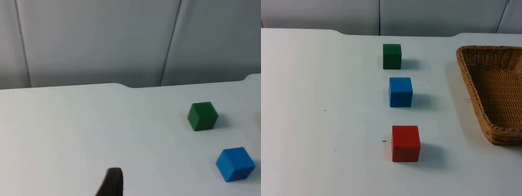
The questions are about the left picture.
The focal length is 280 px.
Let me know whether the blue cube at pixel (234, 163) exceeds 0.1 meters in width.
no
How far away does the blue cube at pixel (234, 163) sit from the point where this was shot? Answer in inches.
22.4 inches
